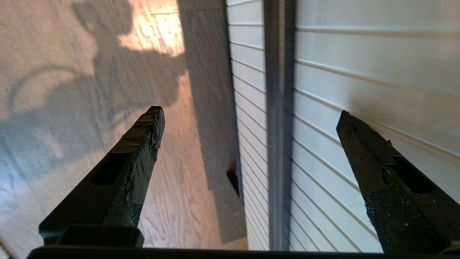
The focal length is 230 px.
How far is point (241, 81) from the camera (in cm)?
29.3
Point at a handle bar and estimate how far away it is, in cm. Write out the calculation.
Location: (278, 126)
Endpoints: (267, 125), (293, 125)
Size in pixels = 293 - 267 = 26 px
Physical size ≈ 2.2 cm
Depth = focal length * physical size / size in pixels = 230 * 2.2 / 26 = 19.5 cm
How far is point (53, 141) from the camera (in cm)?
38.6
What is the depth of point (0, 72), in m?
0.330
